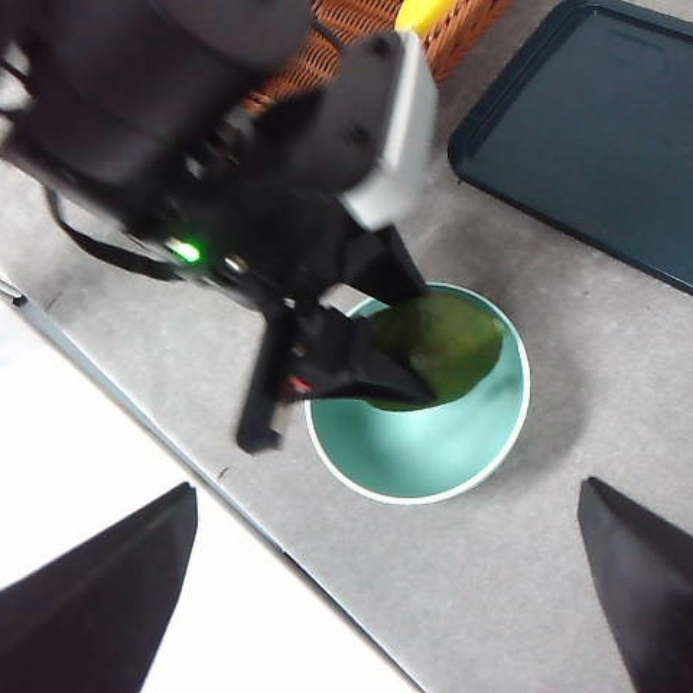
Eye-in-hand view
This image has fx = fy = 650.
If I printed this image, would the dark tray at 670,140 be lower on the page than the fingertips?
No.
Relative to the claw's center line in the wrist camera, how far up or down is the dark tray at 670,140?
A correction of 4.4cm up.
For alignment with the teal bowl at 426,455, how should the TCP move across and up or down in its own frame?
It's 2.1cm right and 11.9cm down in the gripper's frame.
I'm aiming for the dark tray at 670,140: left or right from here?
I'm going with right.
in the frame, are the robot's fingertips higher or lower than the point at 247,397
In the frame, the robot's fingertips appear lower than the point at 247,397.
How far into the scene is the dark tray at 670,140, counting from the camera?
I'd say 39.9cm.
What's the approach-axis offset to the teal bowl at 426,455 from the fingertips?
Around 21.4cm to go.
